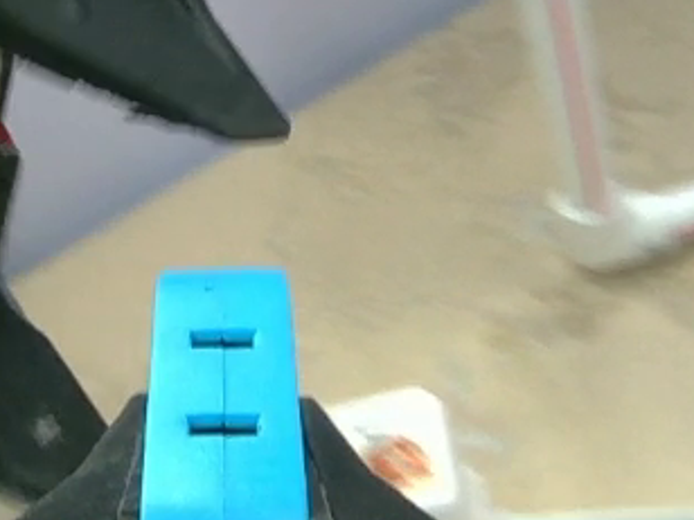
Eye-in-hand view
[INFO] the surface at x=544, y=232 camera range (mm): 568
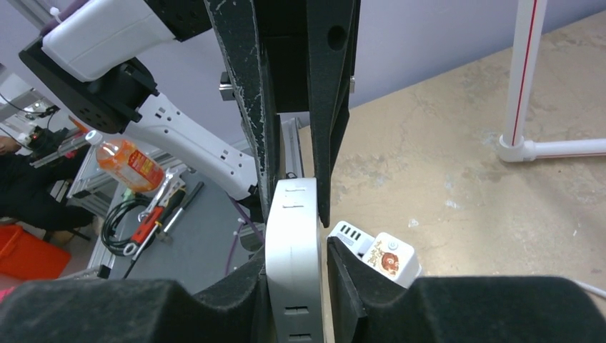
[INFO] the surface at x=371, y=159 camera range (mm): 631
